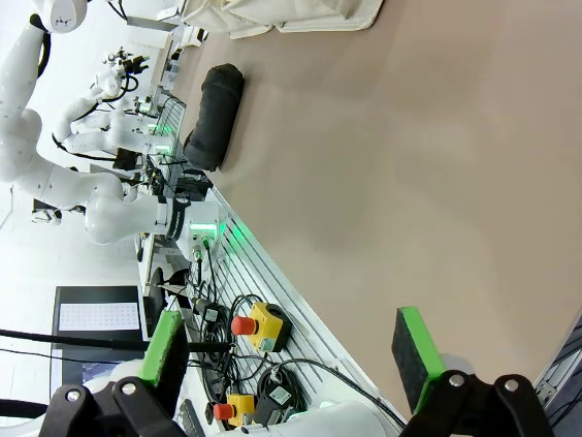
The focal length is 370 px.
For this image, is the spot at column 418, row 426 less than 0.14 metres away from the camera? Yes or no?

Yes

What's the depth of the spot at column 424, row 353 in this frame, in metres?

Around 0.111 metres

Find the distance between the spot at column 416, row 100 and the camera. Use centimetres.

Around 31.4 centimetres

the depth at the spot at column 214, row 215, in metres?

Around 1.120 metres

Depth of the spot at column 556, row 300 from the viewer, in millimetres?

Around 186 millimetres

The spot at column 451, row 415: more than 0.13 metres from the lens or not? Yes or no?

No

